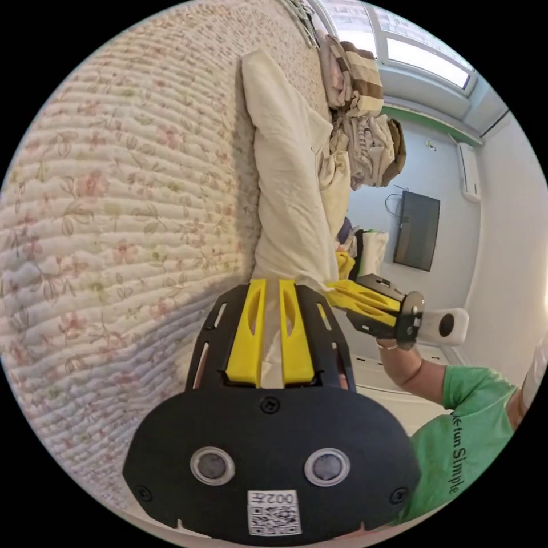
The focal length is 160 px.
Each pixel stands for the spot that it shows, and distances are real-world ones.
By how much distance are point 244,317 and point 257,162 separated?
0.115m

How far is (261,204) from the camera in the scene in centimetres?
12.3

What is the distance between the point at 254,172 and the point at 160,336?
0.131 m

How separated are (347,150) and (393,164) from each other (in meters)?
0.198

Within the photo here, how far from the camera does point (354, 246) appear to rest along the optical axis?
0.643 meters

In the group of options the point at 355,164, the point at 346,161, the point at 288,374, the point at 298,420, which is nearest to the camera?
the point at 298,420

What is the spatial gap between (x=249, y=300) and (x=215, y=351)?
1.55 inches

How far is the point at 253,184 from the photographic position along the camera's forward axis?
115 mm

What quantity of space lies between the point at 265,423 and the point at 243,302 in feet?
0.225

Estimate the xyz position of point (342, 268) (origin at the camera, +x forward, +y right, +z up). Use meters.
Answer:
(0.535, 0.229, 0.039)

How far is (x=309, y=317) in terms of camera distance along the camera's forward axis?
0.088m

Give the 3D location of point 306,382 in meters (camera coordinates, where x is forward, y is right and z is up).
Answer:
(0.060, 0.013, -0.044)

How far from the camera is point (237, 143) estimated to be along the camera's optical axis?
0.277 ft

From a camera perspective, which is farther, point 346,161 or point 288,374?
point 346,161

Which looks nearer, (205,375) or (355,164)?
(205,375)

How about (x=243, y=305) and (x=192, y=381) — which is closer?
(x=192, y=381)

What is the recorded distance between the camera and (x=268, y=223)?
0.128 m

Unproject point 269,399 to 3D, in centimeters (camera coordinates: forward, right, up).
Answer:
(4.8, -0.3, -4.3)

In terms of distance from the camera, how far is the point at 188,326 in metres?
0.081

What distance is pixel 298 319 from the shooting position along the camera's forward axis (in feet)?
0.287

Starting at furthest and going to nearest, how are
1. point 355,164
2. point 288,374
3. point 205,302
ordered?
point 355,164 > point 205,302 > point 288,374

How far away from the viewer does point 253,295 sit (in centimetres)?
10.4

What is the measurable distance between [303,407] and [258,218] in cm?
13.4
